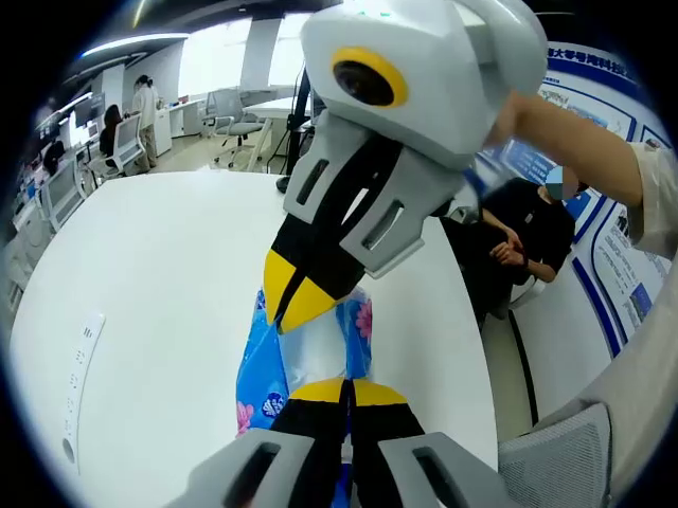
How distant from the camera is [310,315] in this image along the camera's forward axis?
0.375ft

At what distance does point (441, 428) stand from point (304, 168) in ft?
0.913

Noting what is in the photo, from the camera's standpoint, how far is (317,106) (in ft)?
1.549

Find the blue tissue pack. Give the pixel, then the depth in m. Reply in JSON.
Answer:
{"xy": [263, 405], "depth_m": 0.112}

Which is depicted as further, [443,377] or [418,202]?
[443,377]

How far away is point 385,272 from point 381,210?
0.095ft

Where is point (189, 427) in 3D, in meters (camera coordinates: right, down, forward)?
(-0.163, 0.152, 0.143)

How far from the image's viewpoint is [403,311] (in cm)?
29.8

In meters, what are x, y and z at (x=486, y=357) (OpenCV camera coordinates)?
(0.860, 0.505, 1.147)

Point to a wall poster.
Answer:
(589, 66)

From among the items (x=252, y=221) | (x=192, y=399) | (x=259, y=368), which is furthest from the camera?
(x=252, y=221)

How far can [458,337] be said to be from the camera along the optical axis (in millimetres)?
286

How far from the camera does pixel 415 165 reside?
8.5 cm

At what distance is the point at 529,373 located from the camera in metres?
1.058

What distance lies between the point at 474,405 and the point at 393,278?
8.65 inches

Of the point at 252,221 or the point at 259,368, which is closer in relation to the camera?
the point at 259,368

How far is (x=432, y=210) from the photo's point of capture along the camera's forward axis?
0.293 feet

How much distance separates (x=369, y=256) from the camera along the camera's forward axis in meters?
0.101

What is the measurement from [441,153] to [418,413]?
0.246 metres
